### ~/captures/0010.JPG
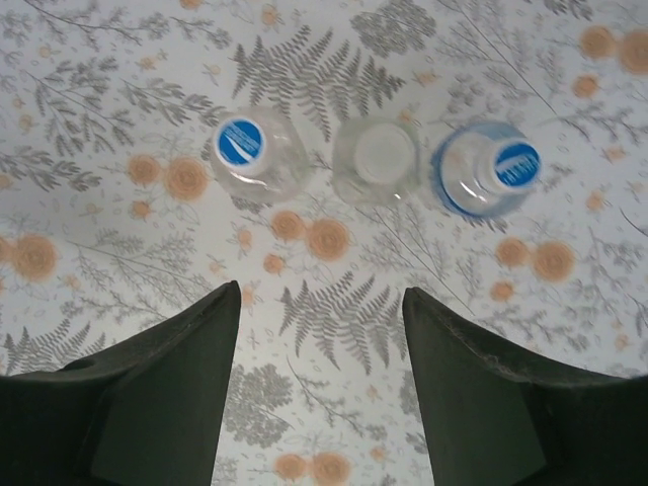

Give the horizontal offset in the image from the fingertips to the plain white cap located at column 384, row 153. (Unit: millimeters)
right by 33 mm
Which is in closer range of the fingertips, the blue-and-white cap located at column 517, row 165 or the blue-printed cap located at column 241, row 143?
the blue-printed cap
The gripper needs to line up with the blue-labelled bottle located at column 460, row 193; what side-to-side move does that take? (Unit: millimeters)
right by 88 mm
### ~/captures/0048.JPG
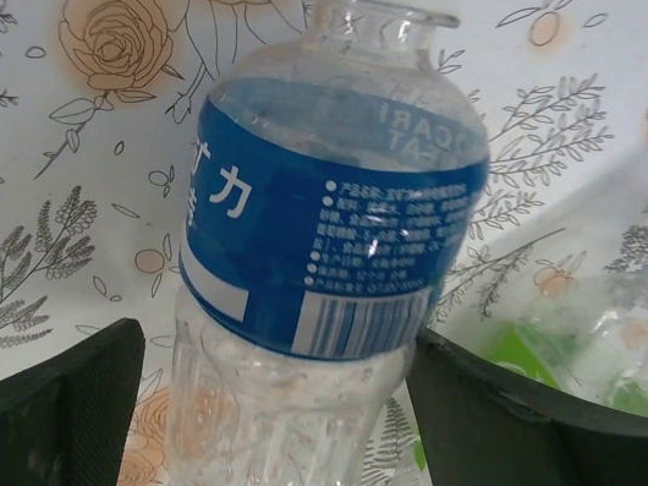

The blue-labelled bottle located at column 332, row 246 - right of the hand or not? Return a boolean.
true
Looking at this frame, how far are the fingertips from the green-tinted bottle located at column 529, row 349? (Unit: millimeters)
103 mm
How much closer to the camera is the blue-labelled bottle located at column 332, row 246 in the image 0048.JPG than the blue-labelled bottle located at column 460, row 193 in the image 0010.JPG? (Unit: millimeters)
171 mm
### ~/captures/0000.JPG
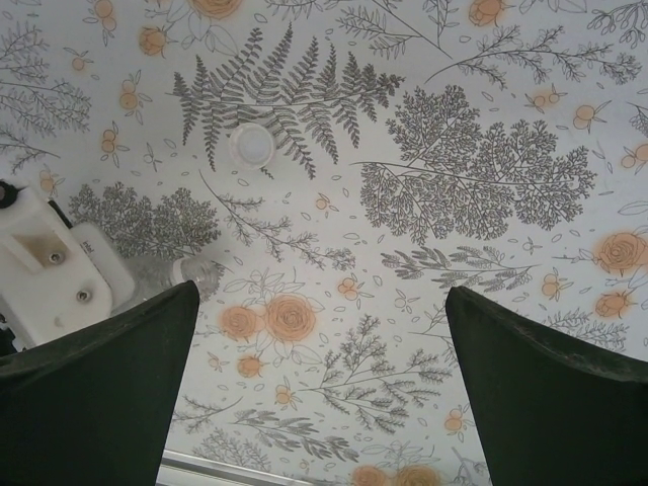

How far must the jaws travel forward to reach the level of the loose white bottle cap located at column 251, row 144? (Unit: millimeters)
146 mm
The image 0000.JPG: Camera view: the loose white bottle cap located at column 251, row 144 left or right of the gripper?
left
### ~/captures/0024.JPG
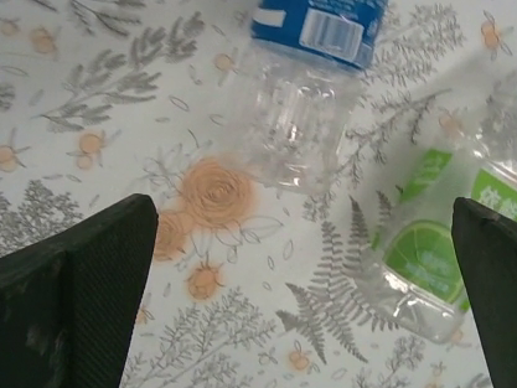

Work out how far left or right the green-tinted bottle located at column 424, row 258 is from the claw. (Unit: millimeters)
right by 66 mm
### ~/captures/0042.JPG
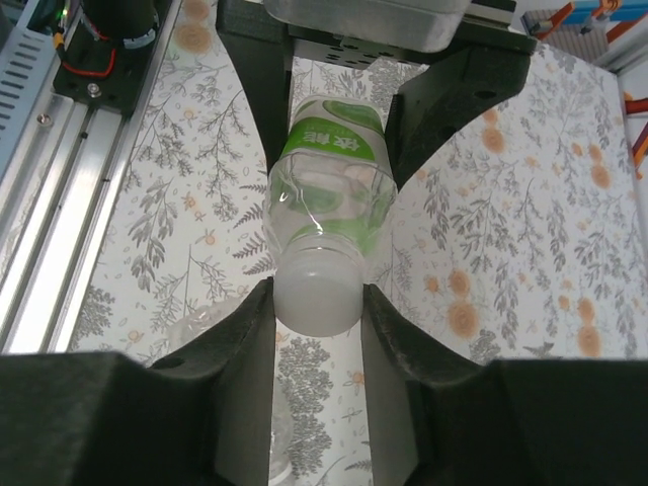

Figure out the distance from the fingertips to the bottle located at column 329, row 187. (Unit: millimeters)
42 mm
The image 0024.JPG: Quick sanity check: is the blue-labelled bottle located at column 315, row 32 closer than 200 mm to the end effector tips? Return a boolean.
true
